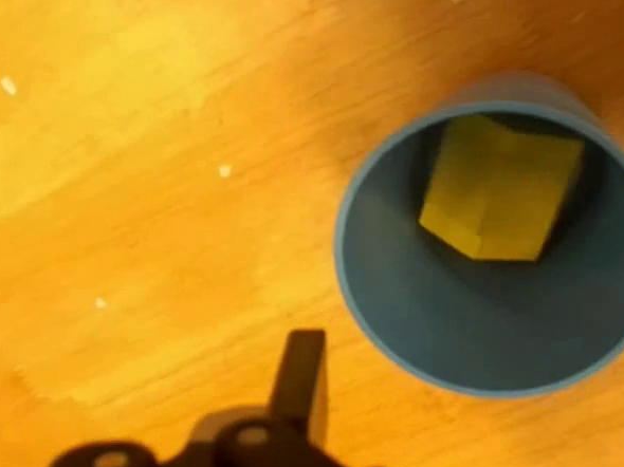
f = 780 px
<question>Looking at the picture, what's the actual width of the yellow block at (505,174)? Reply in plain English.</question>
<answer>For the yellow block at (505,174), the width is 39 millimeters.</answer>
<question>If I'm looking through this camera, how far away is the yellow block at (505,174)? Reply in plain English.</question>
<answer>Relative to the camera, the yellow block at (505,174) sits at a depth of 223 millimeters.</answer>
